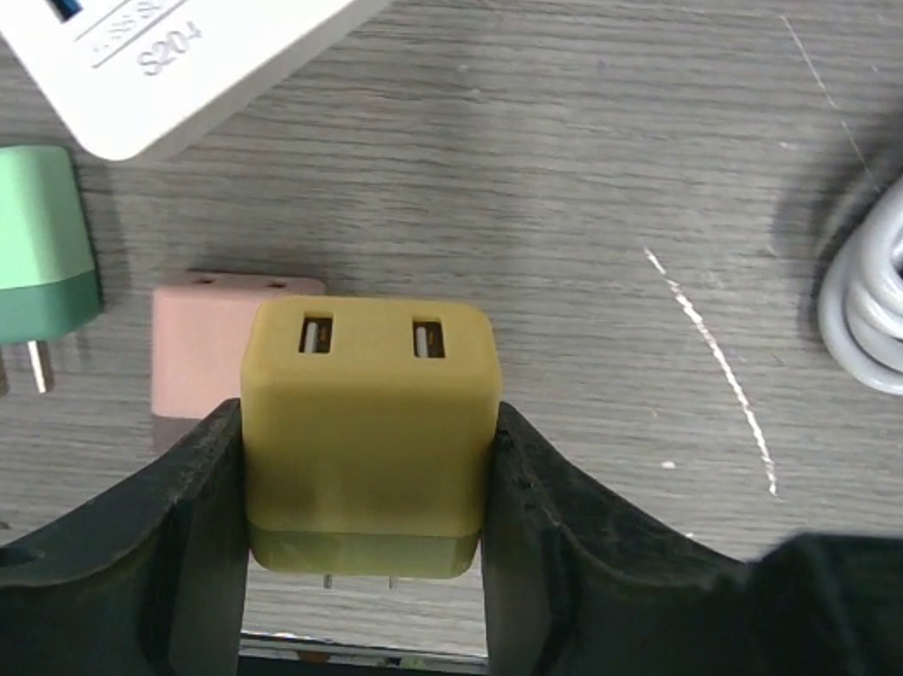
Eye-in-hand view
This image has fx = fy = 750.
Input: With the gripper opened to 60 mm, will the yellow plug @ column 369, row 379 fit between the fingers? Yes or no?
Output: Yes
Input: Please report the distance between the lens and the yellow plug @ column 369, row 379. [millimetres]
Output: 113 mm
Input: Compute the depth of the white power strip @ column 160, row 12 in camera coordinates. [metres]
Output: 0.153 m
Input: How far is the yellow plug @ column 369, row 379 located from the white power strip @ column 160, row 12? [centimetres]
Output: 9.4 cm
